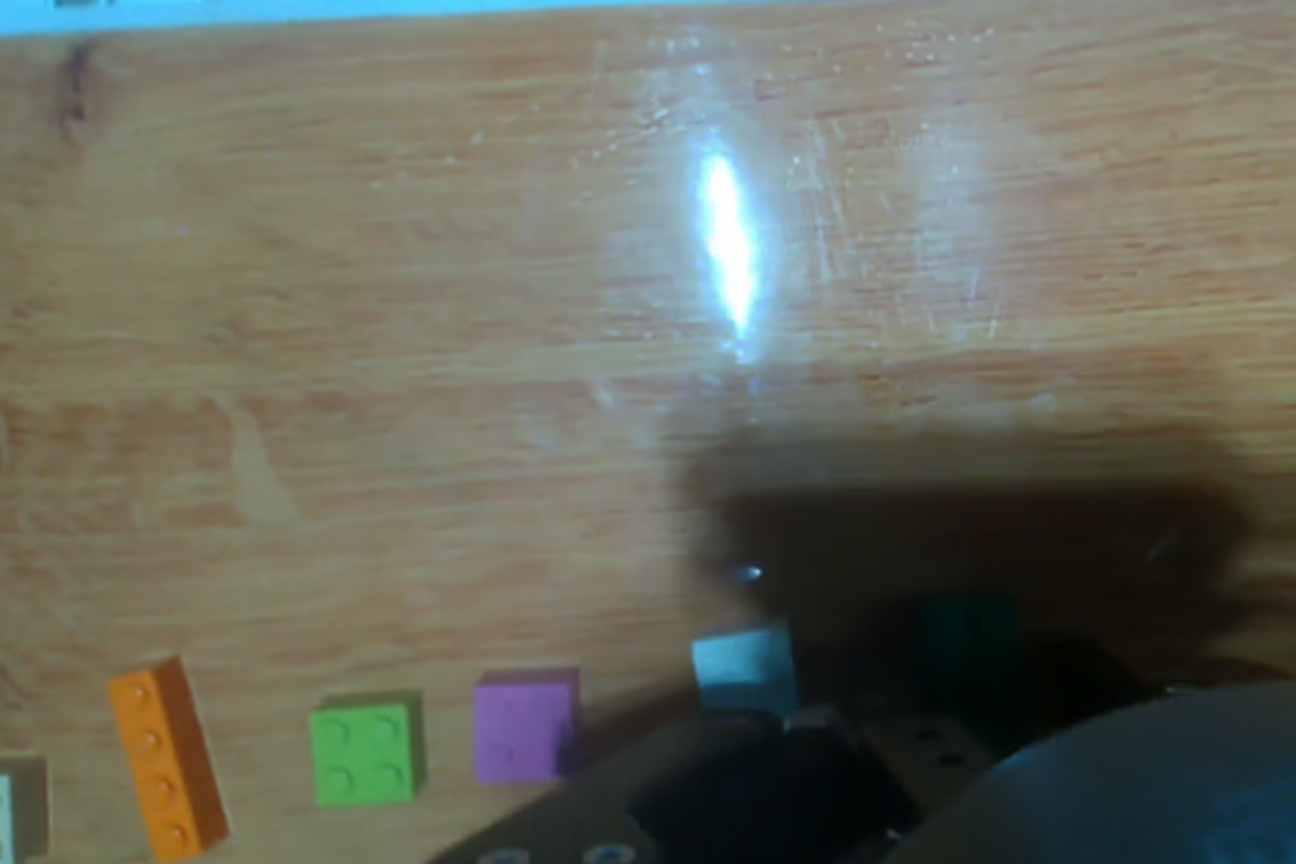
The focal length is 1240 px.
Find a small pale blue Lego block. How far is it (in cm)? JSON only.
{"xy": [747, 667], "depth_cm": 20.5}
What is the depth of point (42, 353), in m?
0.21
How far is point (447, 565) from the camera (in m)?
0.21
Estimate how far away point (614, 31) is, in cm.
21.3
